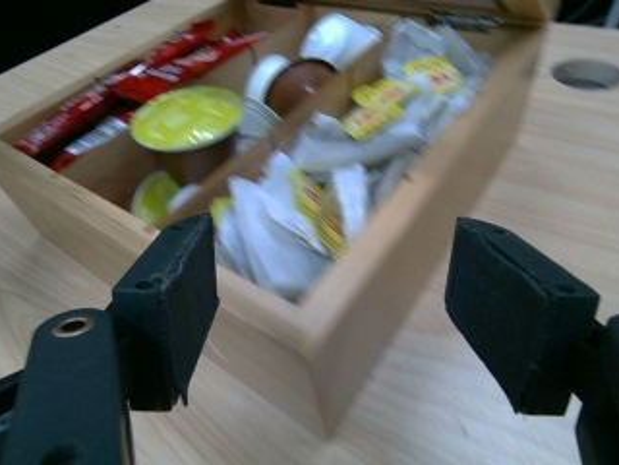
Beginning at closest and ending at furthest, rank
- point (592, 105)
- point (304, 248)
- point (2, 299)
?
1. point (304, 248)
2. point (2, 299)
3. point (592, 105)

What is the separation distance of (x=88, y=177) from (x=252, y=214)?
3.90 inches

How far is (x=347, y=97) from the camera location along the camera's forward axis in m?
0.231

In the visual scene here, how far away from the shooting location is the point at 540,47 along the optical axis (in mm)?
229

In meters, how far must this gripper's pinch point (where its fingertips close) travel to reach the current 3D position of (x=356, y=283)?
0.021

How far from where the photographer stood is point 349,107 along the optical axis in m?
0.235

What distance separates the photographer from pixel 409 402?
17.6 centimetres

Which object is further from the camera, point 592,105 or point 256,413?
point 592,105

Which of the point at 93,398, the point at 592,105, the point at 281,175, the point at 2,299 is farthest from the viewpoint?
the point at 592,105

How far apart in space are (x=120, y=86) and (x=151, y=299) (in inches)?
8.15

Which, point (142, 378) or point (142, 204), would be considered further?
point (142, 204)

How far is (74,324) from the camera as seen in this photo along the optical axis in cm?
6.6

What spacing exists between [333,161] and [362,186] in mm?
18

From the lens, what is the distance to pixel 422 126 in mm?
200

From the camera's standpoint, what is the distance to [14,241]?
271mm

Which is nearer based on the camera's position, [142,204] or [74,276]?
[142,204]

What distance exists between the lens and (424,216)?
16.1cm

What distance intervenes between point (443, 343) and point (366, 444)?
0.057 m

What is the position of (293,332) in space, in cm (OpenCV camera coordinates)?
(-0.5, 2.8, 12.0)

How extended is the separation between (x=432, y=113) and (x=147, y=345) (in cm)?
17.6

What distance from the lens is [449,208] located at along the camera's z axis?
0.628ft

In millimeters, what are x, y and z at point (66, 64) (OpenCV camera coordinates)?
(-274, -189, 463)

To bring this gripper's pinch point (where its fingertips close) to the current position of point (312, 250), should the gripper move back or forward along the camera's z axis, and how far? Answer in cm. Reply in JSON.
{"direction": "forward", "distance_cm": 3.8}

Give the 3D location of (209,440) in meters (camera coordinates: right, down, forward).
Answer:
(-0.042, 0.087, 0.174)

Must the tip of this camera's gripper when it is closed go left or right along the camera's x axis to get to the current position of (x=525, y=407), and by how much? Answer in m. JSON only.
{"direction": "right", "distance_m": 0.030}

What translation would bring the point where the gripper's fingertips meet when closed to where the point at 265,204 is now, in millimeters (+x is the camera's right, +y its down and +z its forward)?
(-21, -19, 39)

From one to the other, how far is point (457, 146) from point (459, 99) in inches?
1.24
